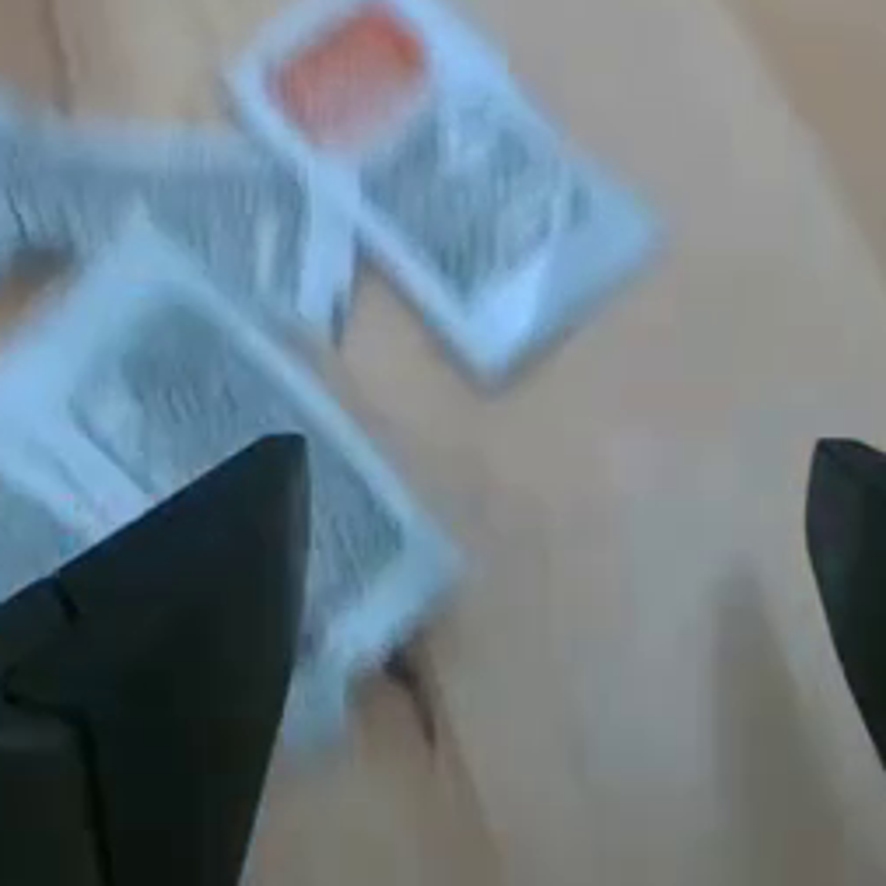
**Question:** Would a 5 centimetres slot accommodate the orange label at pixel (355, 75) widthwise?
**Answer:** Yep

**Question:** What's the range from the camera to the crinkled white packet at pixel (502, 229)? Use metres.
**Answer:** I'd estimate 0.151 metres.

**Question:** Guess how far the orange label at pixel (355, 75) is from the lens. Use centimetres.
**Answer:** Looks like 16.4 centimetres.

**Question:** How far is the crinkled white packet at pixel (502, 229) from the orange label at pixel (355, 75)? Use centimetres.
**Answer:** The distance is about 3.4 centimetres.

